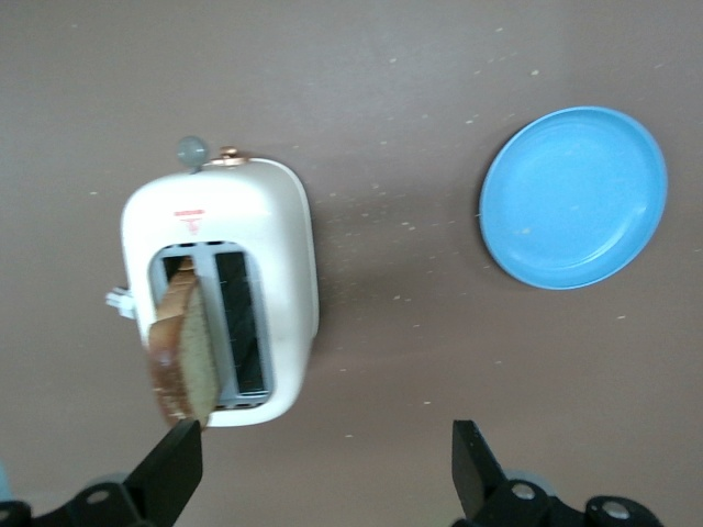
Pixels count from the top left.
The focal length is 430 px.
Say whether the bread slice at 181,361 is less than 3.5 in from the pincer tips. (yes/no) No.
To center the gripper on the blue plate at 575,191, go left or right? right
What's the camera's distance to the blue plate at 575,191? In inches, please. 18.5
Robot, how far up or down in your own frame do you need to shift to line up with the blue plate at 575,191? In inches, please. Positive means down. -4.7
